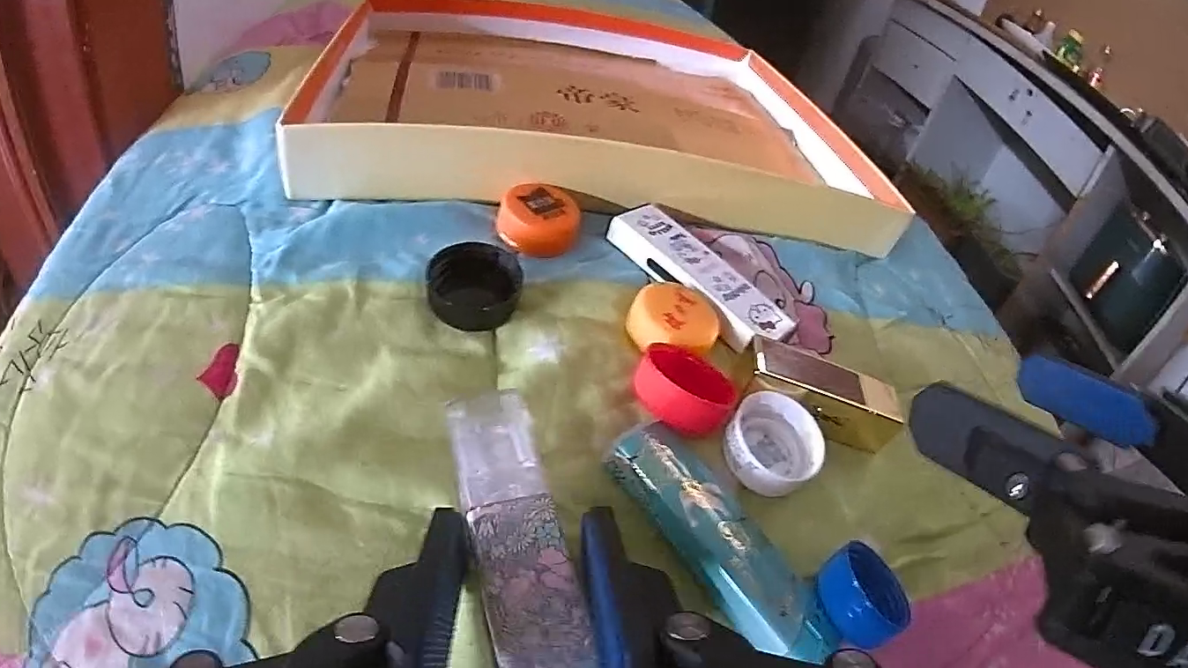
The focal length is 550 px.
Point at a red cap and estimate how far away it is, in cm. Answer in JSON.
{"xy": [683, 389], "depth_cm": 15.2}
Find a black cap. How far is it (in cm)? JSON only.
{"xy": [473, 287], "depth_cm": 16.9}
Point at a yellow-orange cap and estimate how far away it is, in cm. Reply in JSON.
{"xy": [674, 320], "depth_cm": 16.7}
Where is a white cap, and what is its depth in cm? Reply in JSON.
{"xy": [773, 455], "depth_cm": 15.0}
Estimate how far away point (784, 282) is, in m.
0.21
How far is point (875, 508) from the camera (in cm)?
14.8
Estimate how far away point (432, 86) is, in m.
0.26
